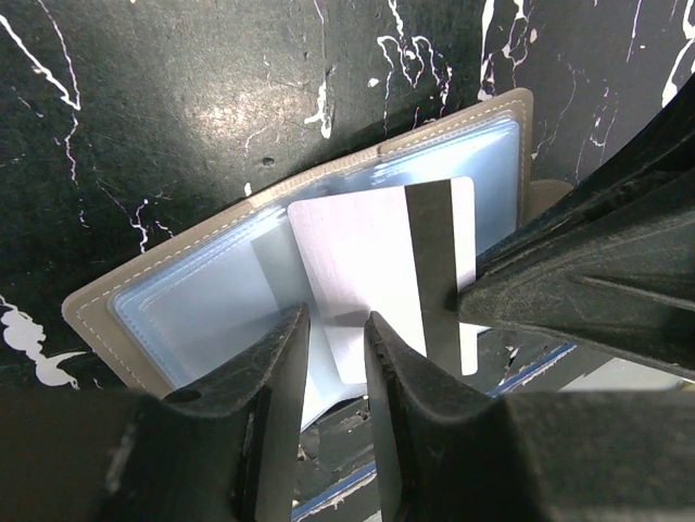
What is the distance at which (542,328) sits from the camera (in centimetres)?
13.5

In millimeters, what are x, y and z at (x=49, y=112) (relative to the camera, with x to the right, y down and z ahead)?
(-64, -33, 92)

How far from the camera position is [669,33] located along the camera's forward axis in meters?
0.20

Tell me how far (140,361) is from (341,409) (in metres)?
0.11

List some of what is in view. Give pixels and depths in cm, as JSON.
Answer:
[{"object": "black marbled table", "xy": [163, 98], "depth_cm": 10.2}, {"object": "white credit card", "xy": [358, 261], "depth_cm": 13.7}, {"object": "card holder", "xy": [197, 294], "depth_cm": 12.4}]

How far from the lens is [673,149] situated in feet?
0.38

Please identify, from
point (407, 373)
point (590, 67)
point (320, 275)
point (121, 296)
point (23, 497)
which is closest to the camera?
point (23, 497)

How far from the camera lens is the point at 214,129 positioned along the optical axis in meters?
0.11

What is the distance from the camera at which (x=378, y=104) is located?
13.5 cm

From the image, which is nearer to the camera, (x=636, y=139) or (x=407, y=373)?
(x=407, y=373)

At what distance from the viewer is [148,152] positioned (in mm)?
106

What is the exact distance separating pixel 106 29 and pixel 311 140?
0.06 m

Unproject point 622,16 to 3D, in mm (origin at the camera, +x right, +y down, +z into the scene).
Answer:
(119, -104, 177)

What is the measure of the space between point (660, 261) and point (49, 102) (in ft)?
0.51

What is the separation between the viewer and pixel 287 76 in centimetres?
11.6

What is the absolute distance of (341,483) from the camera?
242 millimetres

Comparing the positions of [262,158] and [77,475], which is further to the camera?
[262,158]
